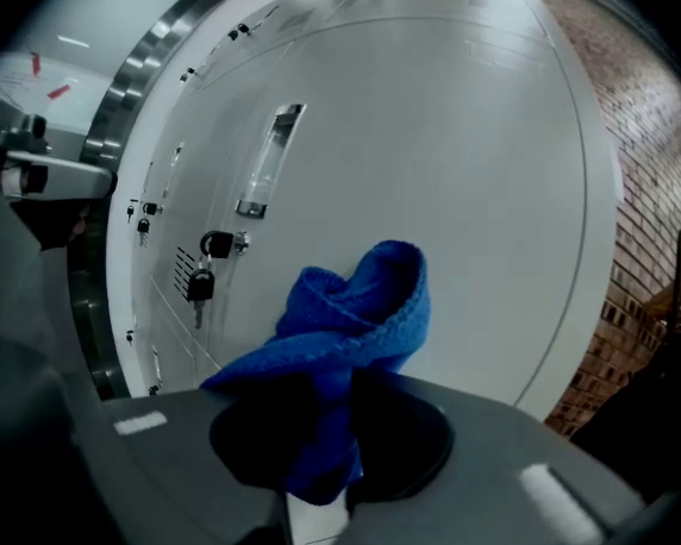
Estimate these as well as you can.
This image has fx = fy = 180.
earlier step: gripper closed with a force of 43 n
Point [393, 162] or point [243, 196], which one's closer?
Point [393, 162]

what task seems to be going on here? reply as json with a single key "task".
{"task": "wiping a cabinet door with a blue cloth"}

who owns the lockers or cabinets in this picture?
can't tell from the photo

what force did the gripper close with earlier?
it closed with a force of 43 n.

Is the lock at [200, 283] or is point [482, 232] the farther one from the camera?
The lock at [200, 283]

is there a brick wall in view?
yes, on the right

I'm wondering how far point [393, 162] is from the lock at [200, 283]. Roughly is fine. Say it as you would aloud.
Seventeen centimetres

